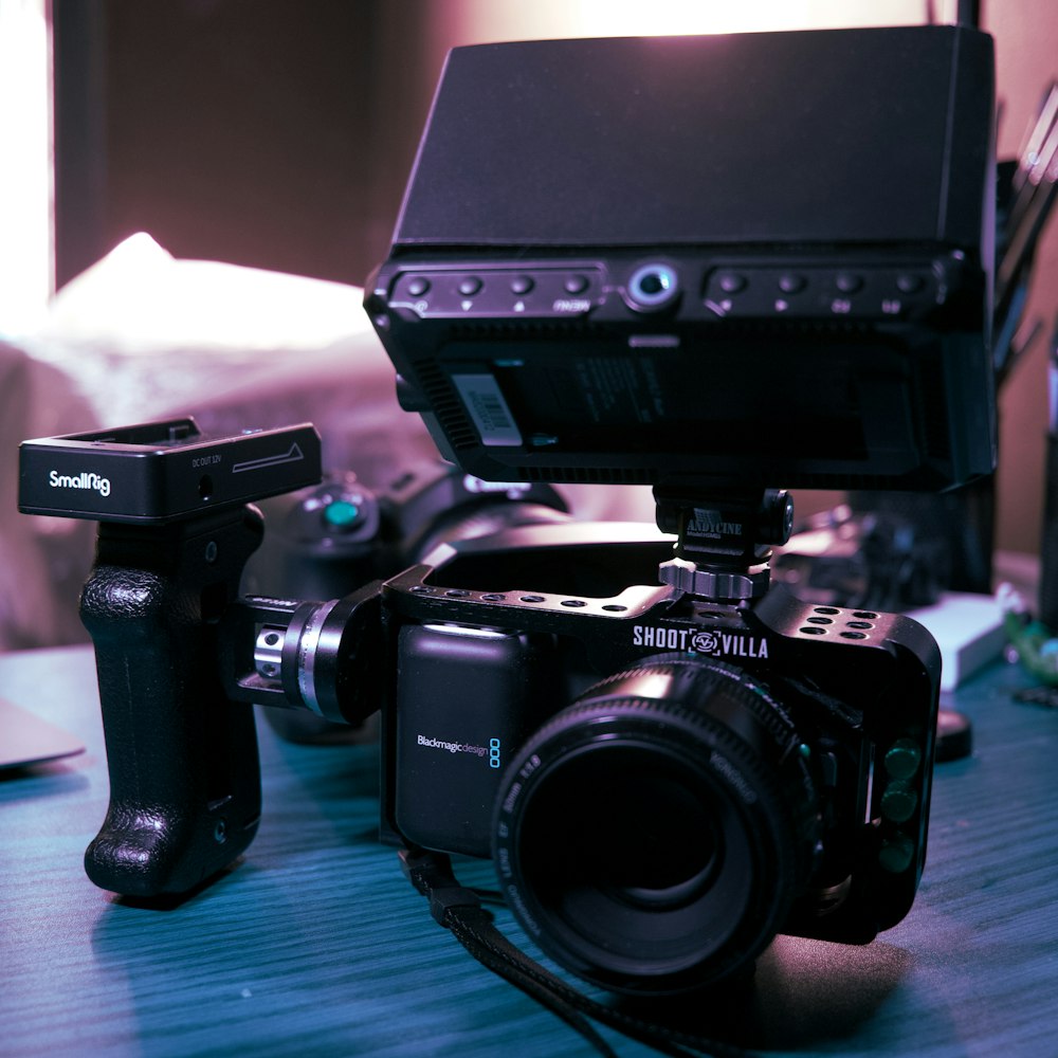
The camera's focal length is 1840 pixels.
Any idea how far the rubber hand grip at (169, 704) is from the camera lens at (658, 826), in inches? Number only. 5.1
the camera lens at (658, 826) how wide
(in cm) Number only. 6.8
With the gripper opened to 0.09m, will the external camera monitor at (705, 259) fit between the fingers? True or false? False
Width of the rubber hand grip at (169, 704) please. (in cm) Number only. 3.8
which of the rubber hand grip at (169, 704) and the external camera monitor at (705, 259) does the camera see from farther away rubber hand grip
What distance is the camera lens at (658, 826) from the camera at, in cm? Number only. 42.4
